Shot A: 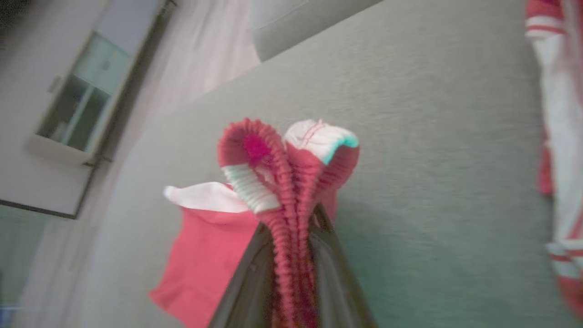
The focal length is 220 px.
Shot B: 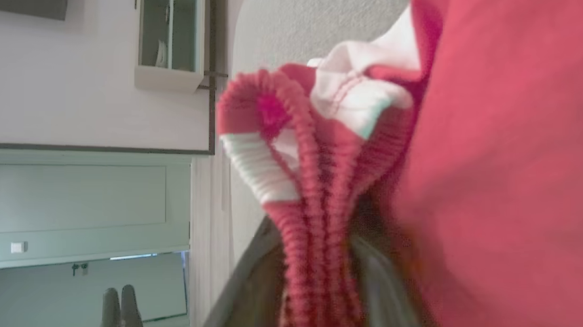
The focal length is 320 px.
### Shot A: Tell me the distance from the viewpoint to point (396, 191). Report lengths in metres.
Relative to the camera, point (396, 191) sits at a depth of 0.169 meters.

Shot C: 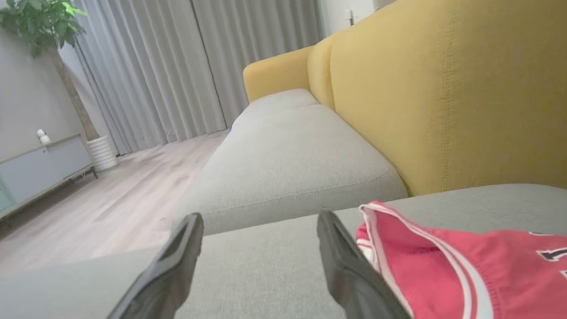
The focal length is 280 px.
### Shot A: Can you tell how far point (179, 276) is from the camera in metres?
Point (179, 276) appears at a camera distance of 0.254 meters.

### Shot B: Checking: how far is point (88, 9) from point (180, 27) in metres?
Between point (88, 9) and point (180, 27), the distance is 0.563 meters.

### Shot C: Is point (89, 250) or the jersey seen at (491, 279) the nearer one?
When point (89, 250) and the jersey seen at (491, 279) are compared by distance to the camera, the closer is the jersey seen at (491, 279).

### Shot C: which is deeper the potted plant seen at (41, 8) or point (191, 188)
Ranking the potted plant seen at (41, 8) and point (191, 188) by depth, the farther comes out as the potted plant seen at (41, 8).

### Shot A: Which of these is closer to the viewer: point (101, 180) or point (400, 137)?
Measured from the camera, the closer of point (101, 180) and point (400, 137) is point (400, 137).

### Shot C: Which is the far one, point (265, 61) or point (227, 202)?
For point (265, 61) versus point (227, 202), the deeper object is point (265, 61).

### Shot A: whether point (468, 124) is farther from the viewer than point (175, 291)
No.

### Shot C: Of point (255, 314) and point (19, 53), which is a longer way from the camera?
Of point (255, 314) and point (19, 53), the more remote from the camera is point (19, 53).

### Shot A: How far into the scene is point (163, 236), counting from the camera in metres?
The camera sees point (163, 236) at a depth of 0.325 meters.

